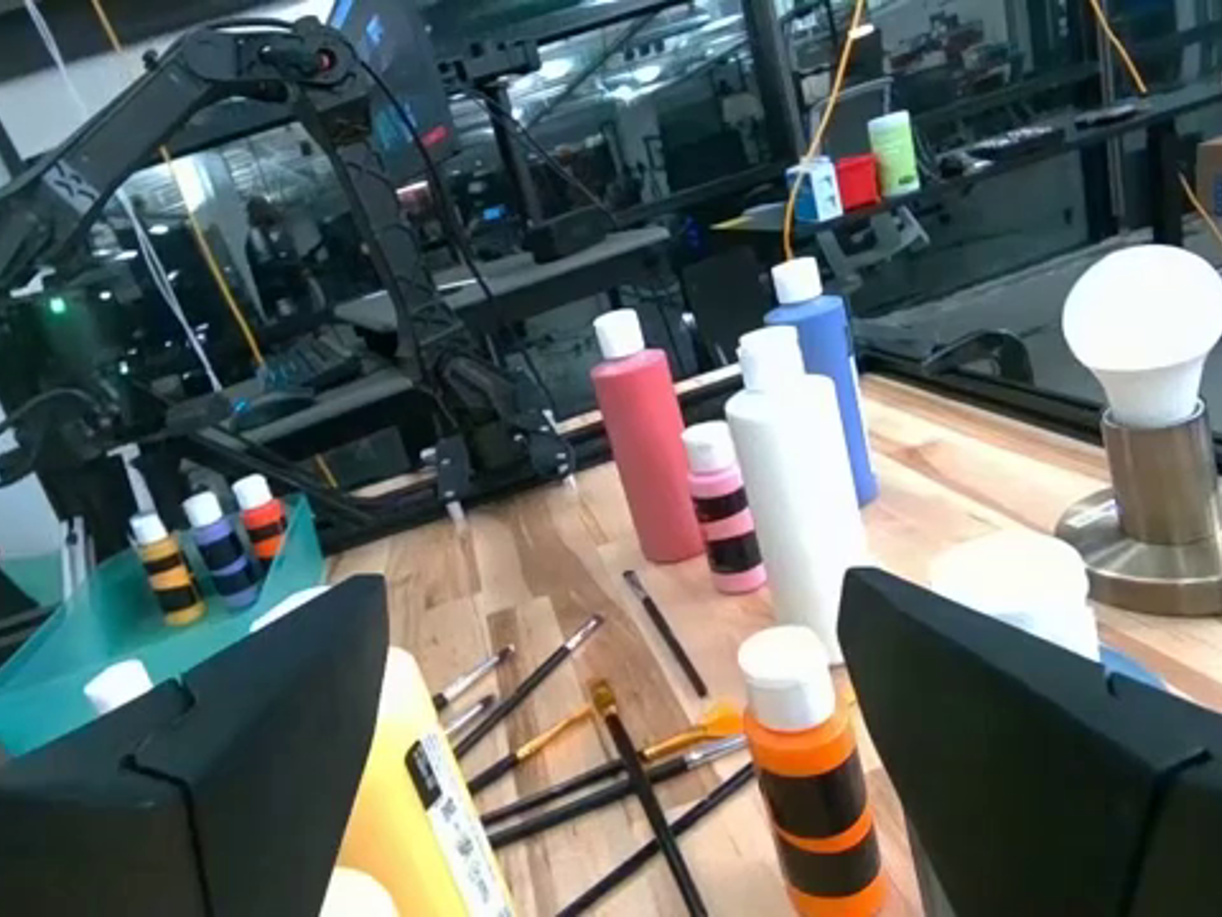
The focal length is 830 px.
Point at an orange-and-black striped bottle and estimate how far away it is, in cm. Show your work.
Pixel: (798, 717)
Endpoints: (760, 786), (858, 762)
Apparent span = sqrt((858 - 760)**2 + (786 - 762)**2) = 101 px
Actual span ~ 3.1 cm
Distance from the camera = focal length * actual span / apparent span = 830 * 3.1 / 101 = 25.5 cm
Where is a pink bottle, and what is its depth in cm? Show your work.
Pixel: (632, 385)
Endpoints: (614, 310), (679, 559)
Apparent span = sqrt((679 - 614)**2 + (559 - 310)**2) = 257 px
Actual span ~ 16.9 cm
Distance from the camera = focal length * actual span / apparent span = 830 * 16.9 / 257 = 54.6 cm
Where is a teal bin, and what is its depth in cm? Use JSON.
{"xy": [103, 632], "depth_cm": 67.5}
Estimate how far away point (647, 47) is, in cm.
323.0
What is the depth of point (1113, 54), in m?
3.170
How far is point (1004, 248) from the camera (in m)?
3.568
